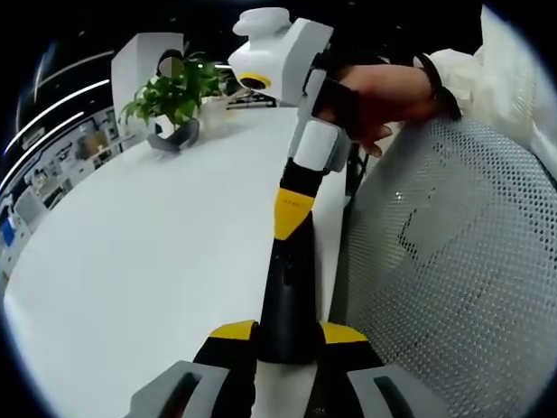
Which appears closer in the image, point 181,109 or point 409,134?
point 409,134

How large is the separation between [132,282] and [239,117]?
96.0 centimetres

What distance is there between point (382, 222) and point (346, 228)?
0.195ft

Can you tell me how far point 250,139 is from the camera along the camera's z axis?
1.656 feet

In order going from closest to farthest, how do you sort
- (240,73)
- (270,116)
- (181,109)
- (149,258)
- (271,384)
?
(271,384), (240,73), (149,258), (181,109), (270,116)

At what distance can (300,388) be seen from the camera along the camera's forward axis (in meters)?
0.08

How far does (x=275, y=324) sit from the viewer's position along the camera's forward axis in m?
0.10

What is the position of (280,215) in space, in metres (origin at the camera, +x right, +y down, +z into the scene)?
(0.001, 0.005, 0.137)

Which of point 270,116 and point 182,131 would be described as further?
point 270,116

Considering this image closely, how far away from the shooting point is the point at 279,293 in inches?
4.62

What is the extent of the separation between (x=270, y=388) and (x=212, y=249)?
136mm

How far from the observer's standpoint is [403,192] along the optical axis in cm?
13.3

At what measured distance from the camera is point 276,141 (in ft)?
1.56

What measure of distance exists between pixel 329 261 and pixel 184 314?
13.1 cm

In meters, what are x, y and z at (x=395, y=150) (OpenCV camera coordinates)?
(0.114, -0.061, 0.157)

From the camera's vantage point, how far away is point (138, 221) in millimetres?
225

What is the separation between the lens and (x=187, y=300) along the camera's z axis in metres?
0.13

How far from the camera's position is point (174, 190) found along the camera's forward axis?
288 mm

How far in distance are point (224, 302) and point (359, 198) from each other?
0.17 meters

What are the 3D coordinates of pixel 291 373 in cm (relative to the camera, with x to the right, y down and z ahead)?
(0.6, 10.1, 8.6)

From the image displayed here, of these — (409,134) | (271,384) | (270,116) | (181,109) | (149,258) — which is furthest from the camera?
(270,116)

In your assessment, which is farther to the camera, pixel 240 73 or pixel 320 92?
pixel 240 73

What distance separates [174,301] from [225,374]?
0.10 meters
